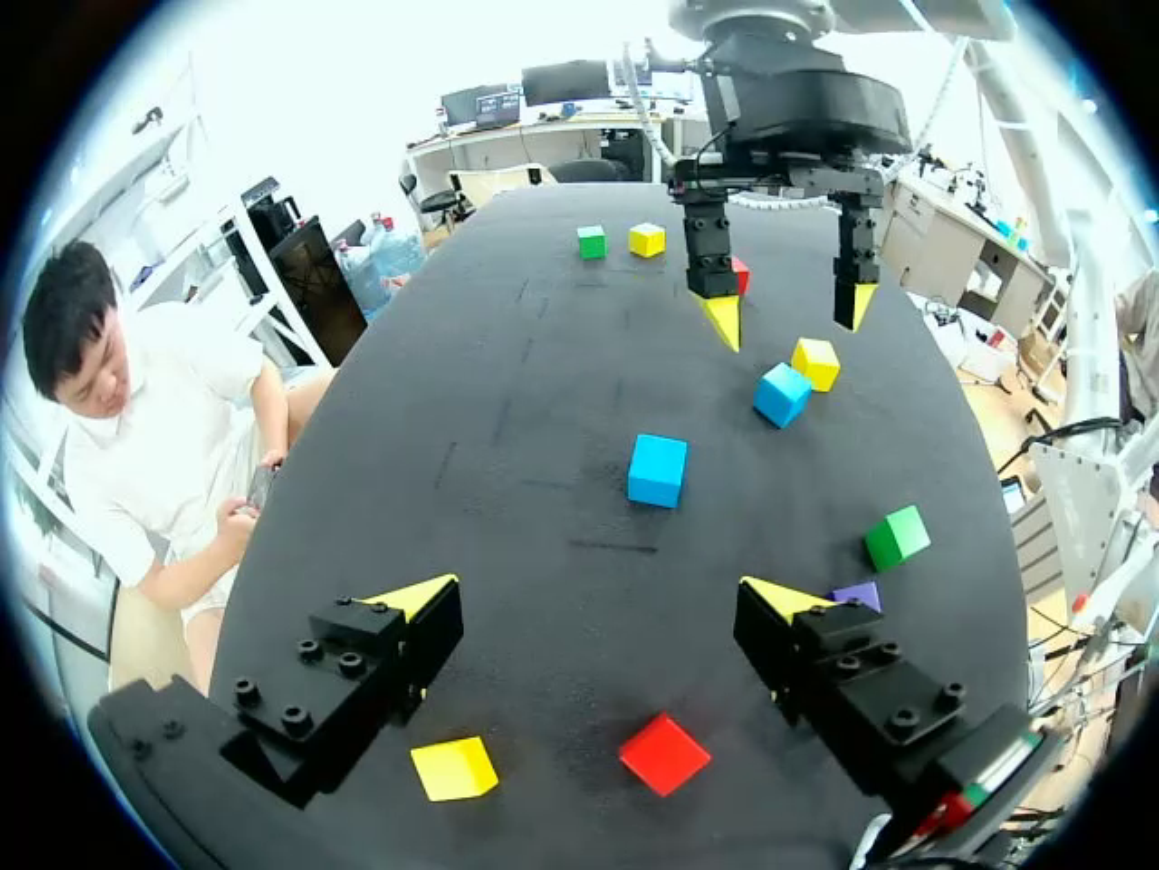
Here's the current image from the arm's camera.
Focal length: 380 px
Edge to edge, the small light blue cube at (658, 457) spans 30 mm.
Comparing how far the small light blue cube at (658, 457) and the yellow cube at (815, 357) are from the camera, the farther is the yellow cube.
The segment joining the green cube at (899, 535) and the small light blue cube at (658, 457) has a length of 161 mm.
